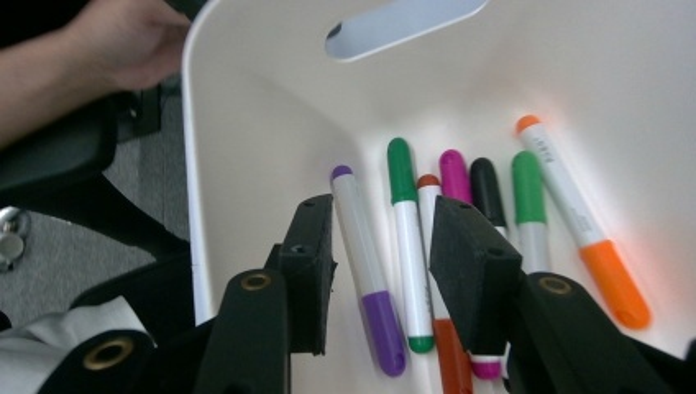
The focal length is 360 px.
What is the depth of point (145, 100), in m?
1.220
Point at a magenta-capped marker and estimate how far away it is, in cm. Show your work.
Position in the image: (455, 181)
Edge pixels: (440, 178), (468, 175)
Span in the image = √((468 - 440)² + (178 - 175)²) = 28 px
True span ≈ 1.7 cm
Depth = focal length × true span / span in the image = 360 × 1.7 / 28 = 21.9 cm
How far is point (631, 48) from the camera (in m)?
0.157
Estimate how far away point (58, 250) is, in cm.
110.5
